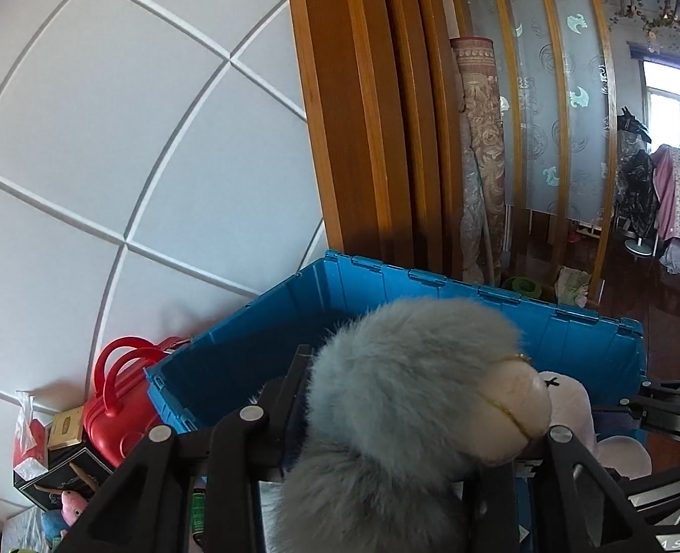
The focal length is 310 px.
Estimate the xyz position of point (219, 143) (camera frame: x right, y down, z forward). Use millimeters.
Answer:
(-246, -267, 553)

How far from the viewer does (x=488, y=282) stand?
1.157 m

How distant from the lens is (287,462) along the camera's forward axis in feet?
0.221

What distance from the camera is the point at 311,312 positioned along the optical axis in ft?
1.939

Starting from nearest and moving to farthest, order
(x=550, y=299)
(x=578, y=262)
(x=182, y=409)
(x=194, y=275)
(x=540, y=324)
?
(x=182, y=409) < (x=540, y=324) < (x=194, y=275) < (x=550, y=299) < (x=578, y=262)

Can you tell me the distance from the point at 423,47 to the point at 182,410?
2.978 ft

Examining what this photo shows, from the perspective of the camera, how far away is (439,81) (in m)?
0.705

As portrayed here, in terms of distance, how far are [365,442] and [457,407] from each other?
0.074ft

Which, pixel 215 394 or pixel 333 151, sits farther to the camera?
pixel 333 151

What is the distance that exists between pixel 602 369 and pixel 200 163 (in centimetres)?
76.9

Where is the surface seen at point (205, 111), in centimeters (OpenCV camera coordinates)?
(-27.2, -32.5, 50.9)

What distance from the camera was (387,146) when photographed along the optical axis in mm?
643

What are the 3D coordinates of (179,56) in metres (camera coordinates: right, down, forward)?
(-0.321, -0.424, 0.430)

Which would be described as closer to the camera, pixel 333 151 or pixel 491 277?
pixel 333 151

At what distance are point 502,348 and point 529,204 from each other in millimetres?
1420

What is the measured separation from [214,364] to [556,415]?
0.458m

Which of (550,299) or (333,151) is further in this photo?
(550,299)

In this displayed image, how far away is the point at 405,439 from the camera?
0.060 meters

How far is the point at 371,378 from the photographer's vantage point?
0.234 feet

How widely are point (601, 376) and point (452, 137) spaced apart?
2.461ft

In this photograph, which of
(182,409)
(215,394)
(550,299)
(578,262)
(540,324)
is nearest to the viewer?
(182,409)

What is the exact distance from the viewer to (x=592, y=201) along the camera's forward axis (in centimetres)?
94.6

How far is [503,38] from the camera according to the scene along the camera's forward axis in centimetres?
85.7
